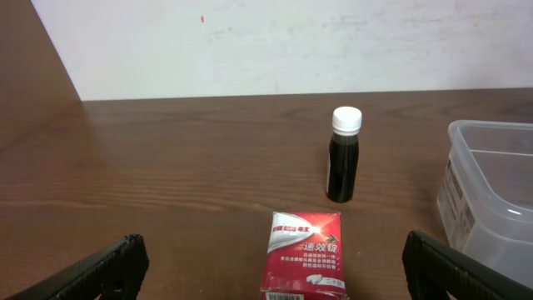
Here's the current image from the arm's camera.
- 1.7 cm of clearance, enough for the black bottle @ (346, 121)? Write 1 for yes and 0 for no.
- 0
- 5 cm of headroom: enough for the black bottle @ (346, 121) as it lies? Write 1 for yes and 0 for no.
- 0
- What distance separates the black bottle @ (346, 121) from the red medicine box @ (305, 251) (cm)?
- ~13.5 cm.
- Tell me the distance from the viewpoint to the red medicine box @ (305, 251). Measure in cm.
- ~23.7 cm.
